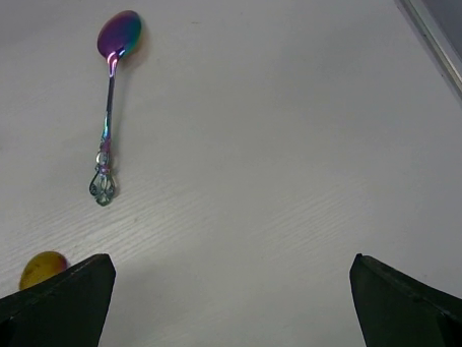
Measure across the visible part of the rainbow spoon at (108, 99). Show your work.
Actual size ≈ 18.6 cm
Edges: (93, 195), (123, 11)
Apparent size = √((123 - 93)² + (195 - 11)²) = 186 px
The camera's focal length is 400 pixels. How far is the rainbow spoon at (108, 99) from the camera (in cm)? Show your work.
Depth = focal length · actual size / apparent size = 400 · 18.6 / 186 = 40.0 cm
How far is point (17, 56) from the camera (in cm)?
41.3
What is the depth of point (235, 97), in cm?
37.9
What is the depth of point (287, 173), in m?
0.362
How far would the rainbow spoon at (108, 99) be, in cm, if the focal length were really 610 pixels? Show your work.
Depth = focal length · actual size / apparent size = 610 · 18.6 / 186 = 61.0 cm
